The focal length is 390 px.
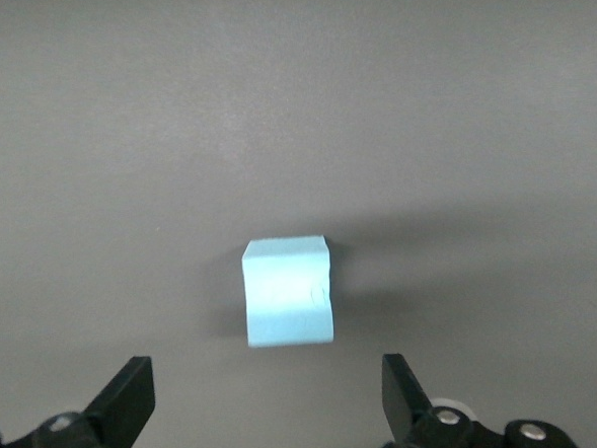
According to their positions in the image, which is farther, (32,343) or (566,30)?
(32,343)

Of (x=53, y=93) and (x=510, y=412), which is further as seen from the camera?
(x=510, y=412)

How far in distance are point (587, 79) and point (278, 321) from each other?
286 millimetres

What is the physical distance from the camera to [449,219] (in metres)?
0.308

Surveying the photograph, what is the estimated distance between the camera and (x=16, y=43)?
28.8 cm

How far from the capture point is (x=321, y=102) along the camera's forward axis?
0.295 m

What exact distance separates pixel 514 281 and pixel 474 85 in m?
0.157

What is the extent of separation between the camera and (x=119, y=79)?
0.292 m

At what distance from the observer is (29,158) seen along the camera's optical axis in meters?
0.300

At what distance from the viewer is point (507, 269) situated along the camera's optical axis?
31.4 centimetres

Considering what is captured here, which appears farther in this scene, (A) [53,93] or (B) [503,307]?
(B) [503,307]

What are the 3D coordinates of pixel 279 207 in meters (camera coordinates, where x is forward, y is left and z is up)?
(0.307, 0.015, 0.013)

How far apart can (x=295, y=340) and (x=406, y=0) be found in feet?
0.824

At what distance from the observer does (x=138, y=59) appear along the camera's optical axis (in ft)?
0.951

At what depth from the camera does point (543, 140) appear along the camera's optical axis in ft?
0.982

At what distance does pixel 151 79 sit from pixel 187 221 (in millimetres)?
109

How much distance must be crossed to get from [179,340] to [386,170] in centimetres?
21.7

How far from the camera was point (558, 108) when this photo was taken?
0.970 feet

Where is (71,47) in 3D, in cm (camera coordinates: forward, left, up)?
(28.9, 16.8, 13.1)

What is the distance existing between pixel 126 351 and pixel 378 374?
0.213 metres

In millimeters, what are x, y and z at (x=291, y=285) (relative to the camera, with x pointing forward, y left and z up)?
(251, 5, -39)
